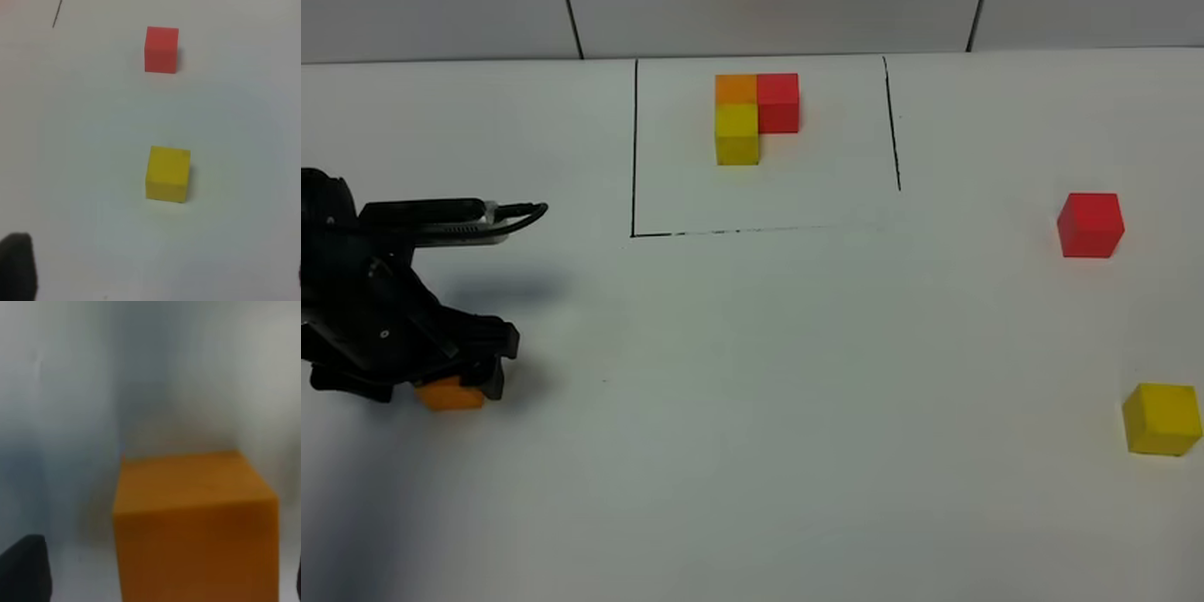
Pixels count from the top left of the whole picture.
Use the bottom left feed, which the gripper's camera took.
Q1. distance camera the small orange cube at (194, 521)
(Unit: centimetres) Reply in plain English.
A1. The range from the camera to the small orange cube at (194, 521) is 9.3 cm.

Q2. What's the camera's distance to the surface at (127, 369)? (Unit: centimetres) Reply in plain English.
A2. The surface at (127, 369) sits 12.3 cm from the camera.

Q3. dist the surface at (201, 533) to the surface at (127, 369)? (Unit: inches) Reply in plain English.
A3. Taking depth into account, the surface at (201, 533) and the surface at (127, 369) are 2.3 in apart.

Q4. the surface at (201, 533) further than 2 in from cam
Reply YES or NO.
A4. YES.

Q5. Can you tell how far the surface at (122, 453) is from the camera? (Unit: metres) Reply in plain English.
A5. Measured from the camera, the surface at (122, 453) is 0.130 m away.

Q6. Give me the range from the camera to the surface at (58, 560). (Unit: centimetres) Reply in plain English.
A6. From the lens, the surface at (58, 560) is about 11.2 cm away.

